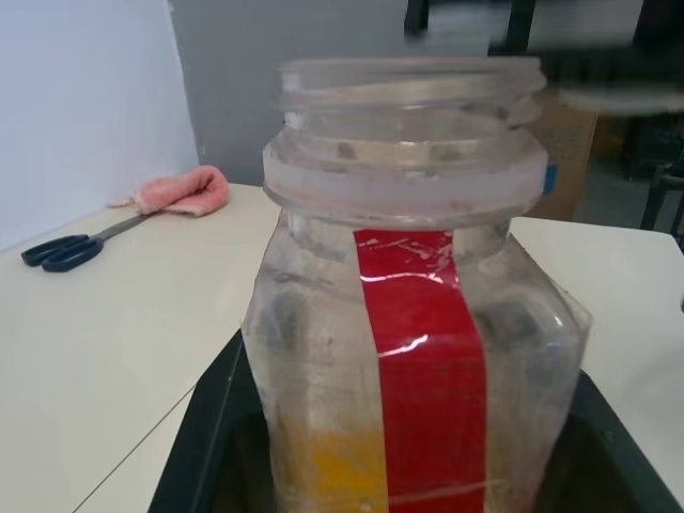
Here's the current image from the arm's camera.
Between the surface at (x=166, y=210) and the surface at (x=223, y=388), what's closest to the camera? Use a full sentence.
In the comparison between the surface at (x=166, y=210) and the surface at (x=223, y=388), the closer to the camera is the surface at (x=223, y=388).
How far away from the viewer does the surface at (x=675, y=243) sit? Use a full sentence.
The surface at (x=675, y=243) is at a depth of 48.9 centimetres.
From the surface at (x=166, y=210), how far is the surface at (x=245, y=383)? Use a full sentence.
The actual distance between the surface at (x=166, y=210) and the surface at (x=245, y=383) is close to 64.8 centimetres.
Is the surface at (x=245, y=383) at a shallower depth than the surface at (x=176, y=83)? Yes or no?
yes
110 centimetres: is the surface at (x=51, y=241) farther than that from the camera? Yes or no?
no
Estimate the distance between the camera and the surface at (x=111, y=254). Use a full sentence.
From the lens, the surface at (x=111, y=254) is about 52.8 centimetres away.
